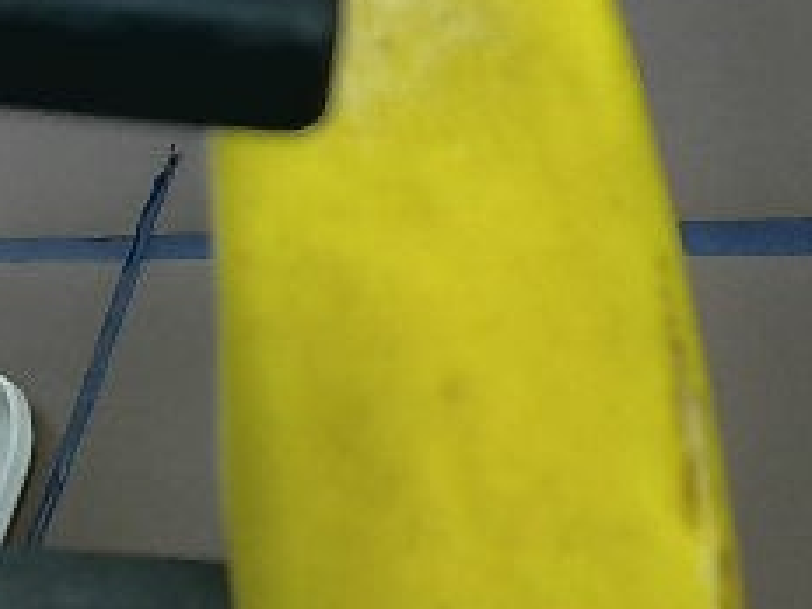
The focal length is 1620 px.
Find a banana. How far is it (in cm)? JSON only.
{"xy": [470, 456], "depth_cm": 12.1}
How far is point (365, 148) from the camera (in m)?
0.128
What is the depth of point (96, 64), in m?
0.104
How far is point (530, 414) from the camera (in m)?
0.122
